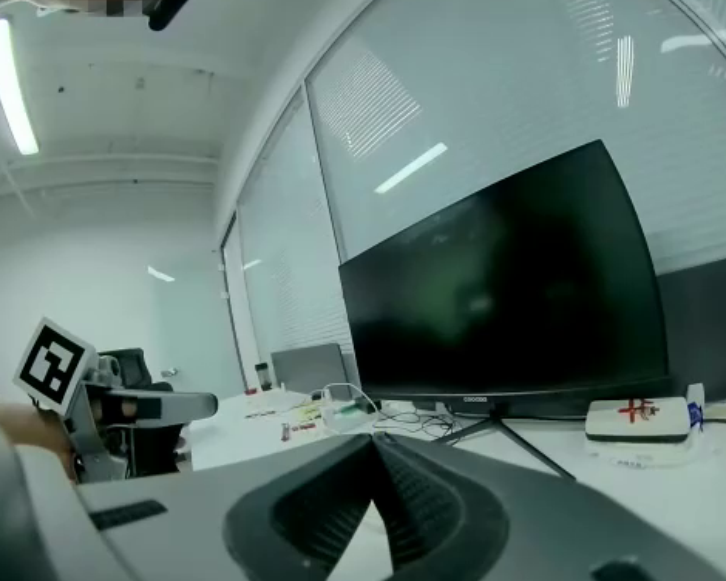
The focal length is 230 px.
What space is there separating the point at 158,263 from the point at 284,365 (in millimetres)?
2409

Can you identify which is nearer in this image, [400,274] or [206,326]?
[400,274]

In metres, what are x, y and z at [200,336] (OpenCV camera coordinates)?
(-1.891, 0.483, 2.363)

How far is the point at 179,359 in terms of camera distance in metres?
2.186

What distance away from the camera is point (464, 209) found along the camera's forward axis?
1.280 feet

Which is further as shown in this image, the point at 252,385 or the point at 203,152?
the point at 203,152

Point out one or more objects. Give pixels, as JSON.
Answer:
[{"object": "small white box", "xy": [637, 416]}]

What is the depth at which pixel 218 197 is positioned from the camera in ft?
8.544

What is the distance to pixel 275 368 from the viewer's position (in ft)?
4.538

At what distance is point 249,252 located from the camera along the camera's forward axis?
1735mm

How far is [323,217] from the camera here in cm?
95.7

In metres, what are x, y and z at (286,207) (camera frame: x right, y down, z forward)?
(-0.411, -0.451, 1.218)

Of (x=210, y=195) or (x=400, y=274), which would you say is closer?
(x=400, y=274)

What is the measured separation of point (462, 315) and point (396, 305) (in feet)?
0.491

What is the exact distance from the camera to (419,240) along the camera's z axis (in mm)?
457

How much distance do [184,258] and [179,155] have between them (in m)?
1.437

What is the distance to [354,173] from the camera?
824 mm

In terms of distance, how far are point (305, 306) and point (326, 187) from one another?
54.5 cm
